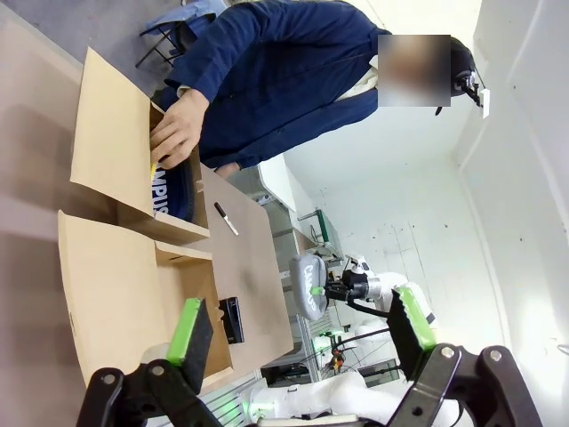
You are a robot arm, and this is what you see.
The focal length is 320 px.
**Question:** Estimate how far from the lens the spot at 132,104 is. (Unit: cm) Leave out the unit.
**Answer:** 48.2

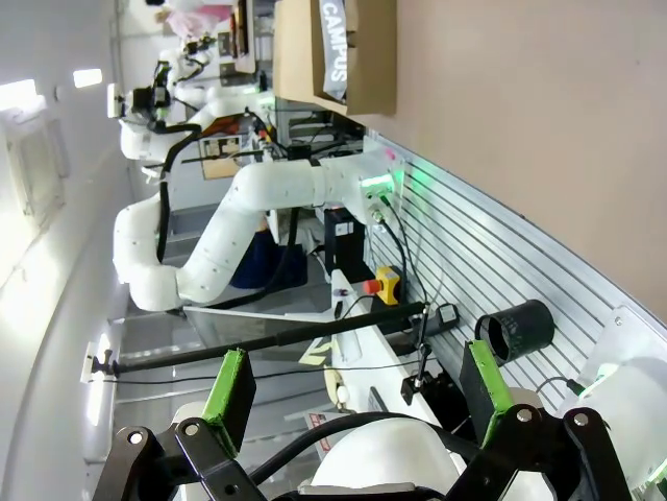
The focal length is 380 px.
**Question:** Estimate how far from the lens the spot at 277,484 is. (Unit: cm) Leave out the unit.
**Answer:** 230.7

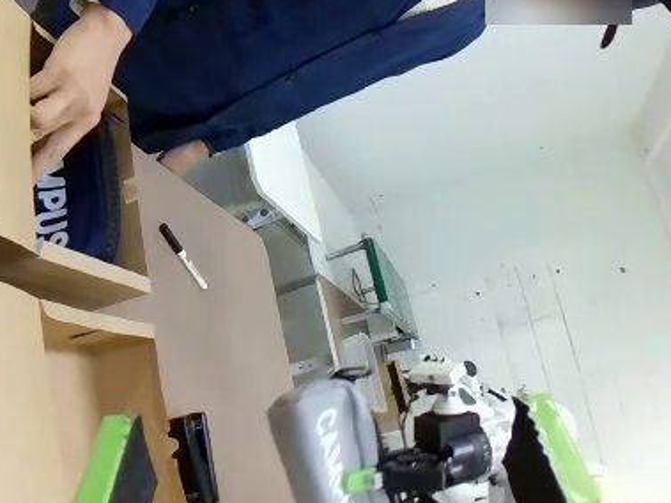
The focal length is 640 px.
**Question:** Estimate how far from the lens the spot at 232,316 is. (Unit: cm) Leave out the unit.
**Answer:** 107.6

